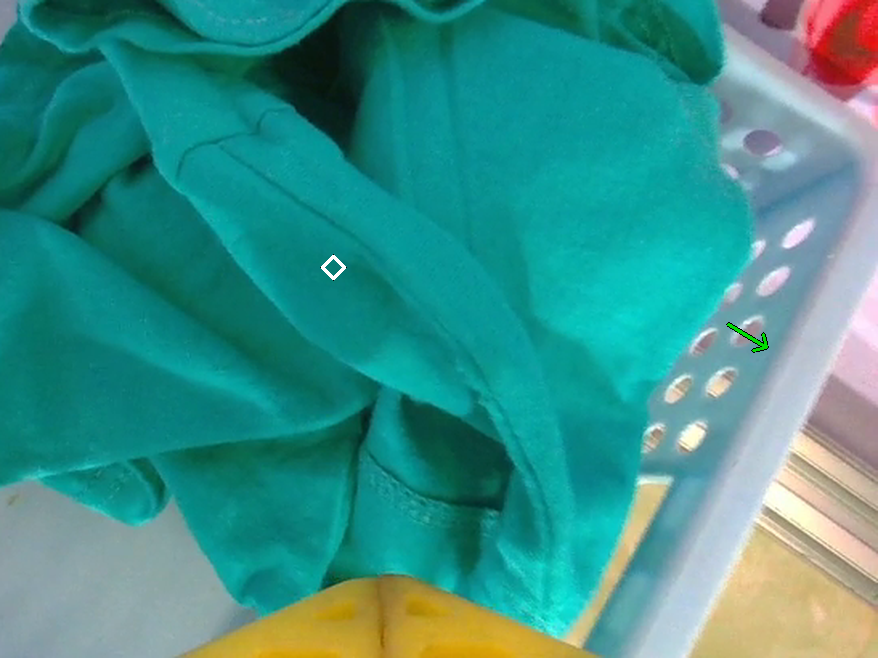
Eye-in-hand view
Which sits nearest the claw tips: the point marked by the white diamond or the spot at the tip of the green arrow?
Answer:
point marked by the white diamond
